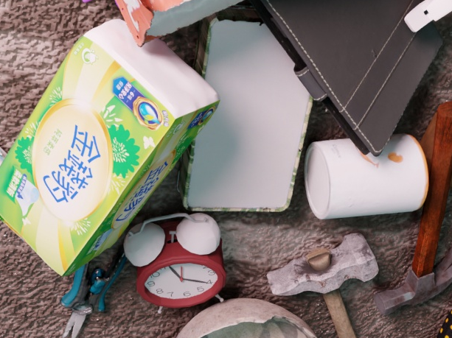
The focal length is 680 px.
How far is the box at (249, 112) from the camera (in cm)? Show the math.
Edges: (251, 8), (221, 211)
Real size: about 19.7 cm
Size in the image = sqrt((251 - 221)^2 + (211 - 8)^2) = 205 px
Depth = focal length * real size / size in the image = 680 * 19.7 / 205 = 65.3 cm
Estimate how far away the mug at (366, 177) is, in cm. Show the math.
Edges: (304, 180), (428, 169)
Real size: about 12.9 cm
Size in the image = sqrt((428 - 304)^2 + (180 - 169)^2) = 124 px
Depth = focal length * real size / size in the image = 680 * 12.9 / 124 = 70.7 cm
